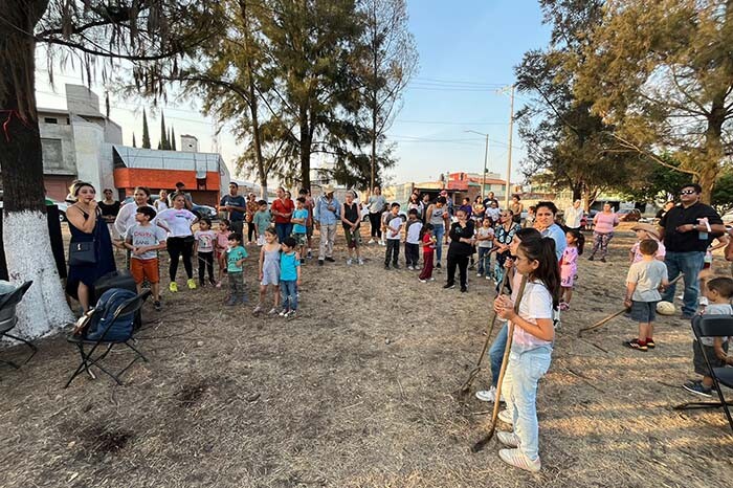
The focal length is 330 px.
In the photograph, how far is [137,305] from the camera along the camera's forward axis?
3084 millimetres

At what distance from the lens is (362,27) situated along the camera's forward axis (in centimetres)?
1317

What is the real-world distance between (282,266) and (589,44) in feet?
52.0

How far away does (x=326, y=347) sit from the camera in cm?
394

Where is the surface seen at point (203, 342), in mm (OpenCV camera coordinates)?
(-1946, 1183, 3928)

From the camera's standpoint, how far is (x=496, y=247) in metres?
6.35

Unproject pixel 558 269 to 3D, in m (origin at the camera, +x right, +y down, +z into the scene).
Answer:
(1.25, 0.17, 2.14)

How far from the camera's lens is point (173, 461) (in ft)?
7.27

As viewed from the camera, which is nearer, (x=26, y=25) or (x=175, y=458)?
(x=175, y=458)

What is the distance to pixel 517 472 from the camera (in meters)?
2.18

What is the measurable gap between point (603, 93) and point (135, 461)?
15.1m

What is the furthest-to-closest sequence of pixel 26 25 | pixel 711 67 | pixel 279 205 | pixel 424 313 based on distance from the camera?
1. pixel 711 67
2. pixel 279 205
3. pixel 424 313
4. pixel 26 25

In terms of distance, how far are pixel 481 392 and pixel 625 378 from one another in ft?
5.36

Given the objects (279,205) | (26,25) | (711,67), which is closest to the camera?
(26,25)

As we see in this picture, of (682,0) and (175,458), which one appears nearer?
(175,458)

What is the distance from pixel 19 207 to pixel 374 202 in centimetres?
916

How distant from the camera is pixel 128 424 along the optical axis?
254 centimetres

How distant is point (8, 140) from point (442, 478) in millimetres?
5236

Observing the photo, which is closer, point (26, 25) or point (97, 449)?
point (97, 449)

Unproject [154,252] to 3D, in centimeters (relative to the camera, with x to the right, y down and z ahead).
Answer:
(-306, 13, 474)

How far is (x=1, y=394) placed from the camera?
286 centimetres

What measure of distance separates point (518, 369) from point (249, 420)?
2.08 m

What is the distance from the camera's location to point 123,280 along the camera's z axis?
12.8 ft
